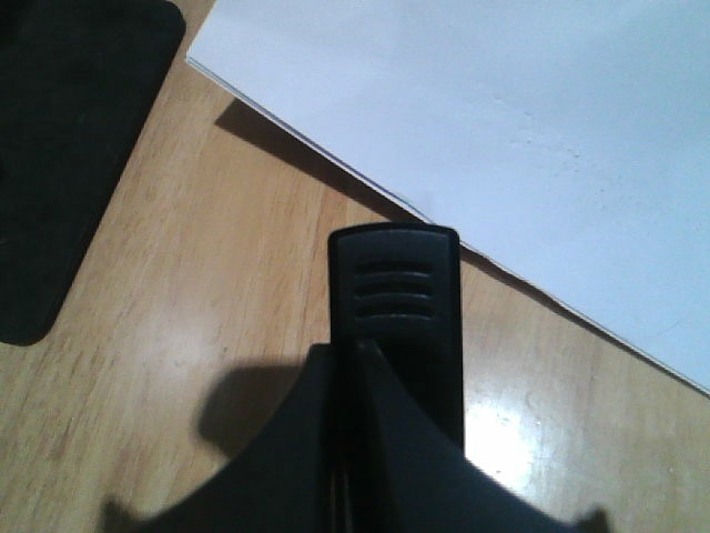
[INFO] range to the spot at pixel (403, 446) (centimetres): 7.7
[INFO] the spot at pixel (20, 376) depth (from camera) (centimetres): 23.3
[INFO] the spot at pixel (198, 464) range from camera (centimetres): 21.1
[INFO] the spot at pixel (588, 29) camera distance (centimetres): 23.6
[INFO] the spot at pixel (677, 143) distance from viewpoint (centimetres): 21.6
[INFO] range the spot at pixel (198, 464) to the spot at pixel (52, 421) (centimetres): 6.6
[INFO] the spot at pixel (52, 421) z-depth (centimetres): 22.6
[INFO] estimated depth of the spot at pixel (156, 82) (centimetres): 27.5
